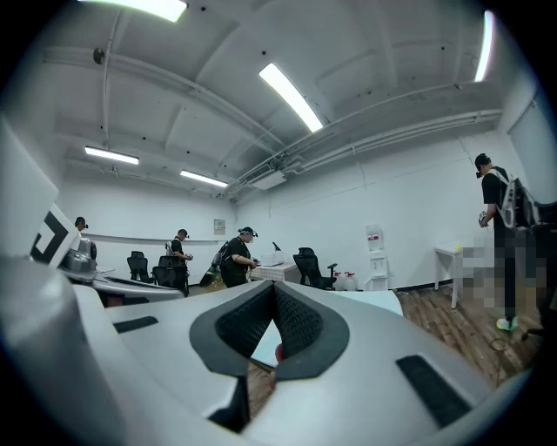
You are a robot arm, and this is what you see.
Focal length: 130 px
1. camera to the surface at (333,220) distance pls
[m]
2.68 m
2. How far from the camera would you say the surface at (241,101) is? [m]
1.77 m
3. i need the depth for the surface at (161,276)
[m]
1.50 m
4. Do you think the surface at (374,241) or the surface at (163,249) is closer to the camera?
the surface at (374,241)
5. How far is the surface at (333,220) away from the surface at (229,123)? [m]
2.76 m
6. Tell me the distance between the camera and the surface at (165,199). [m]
3.06 m
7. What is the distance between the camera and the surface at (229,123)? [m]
1.93 m
